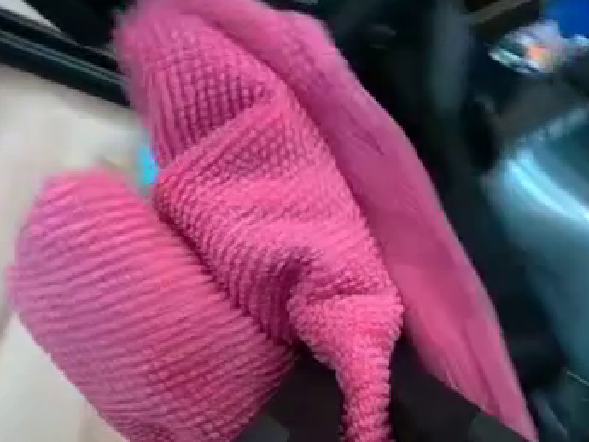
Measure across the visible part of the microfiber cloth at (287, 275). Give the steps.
True size ≈ 7.1 cm
Edges: (134, 440), (410, 145)
Size in pixels = √((410 − 134)² + (440 − 145)²) = 404 px
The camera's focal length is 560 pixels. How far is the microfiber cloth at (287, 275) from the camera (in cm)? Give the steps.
Depth = focal length × true size / size in pixels = 560 × 7.1 / 404 = 9.8 cm
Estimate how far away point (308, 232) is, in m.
0.09
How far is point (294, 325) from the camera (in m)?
0.09
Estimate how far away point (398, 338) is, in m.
0.09
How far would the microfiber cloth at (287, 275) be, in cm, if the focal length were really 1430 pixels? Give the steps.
Depth = focal length × true size / size in pixels = 1430 × 7.1 / 404 = 25.1 cm
